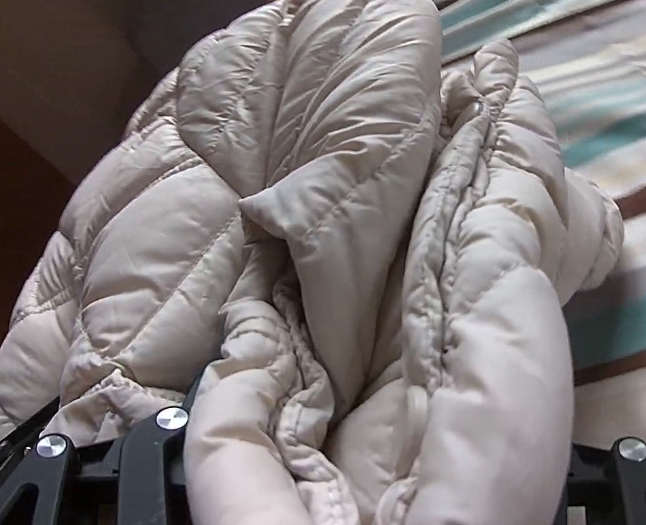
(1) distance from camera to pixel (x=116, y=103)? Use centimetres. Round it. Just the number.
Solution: 136
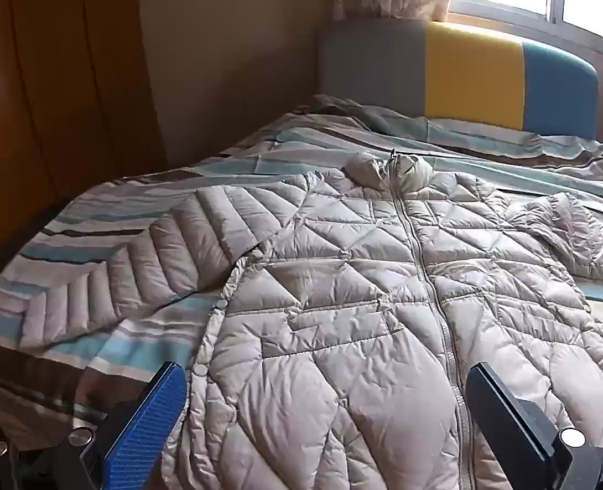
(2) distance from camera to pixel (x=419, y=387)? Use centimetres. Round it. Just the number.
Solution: 26
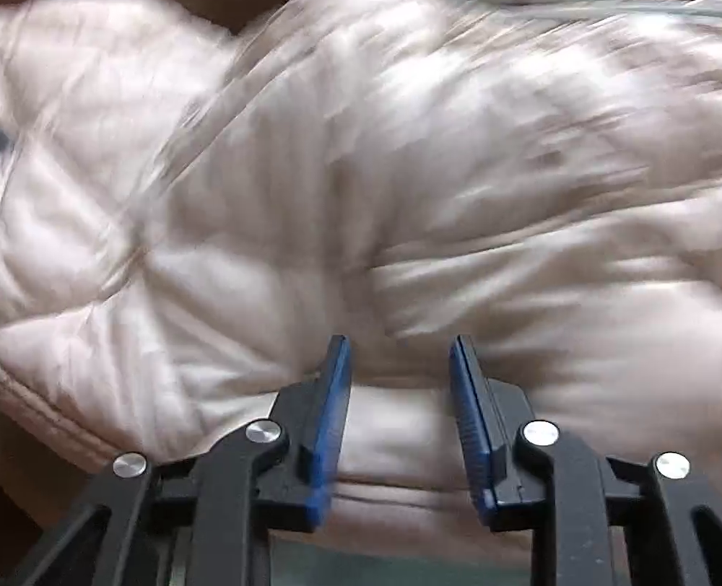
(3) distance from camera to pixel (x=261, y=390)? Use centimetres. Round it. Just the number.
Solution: 13
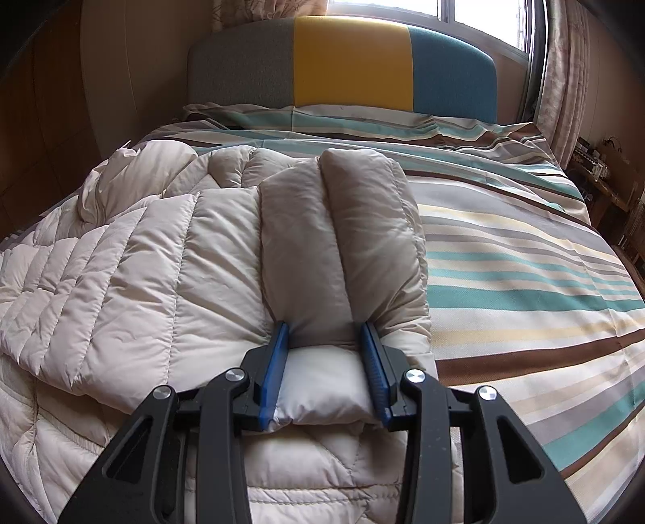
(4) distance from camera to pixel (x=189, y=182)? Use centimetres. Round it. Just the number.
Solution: 17
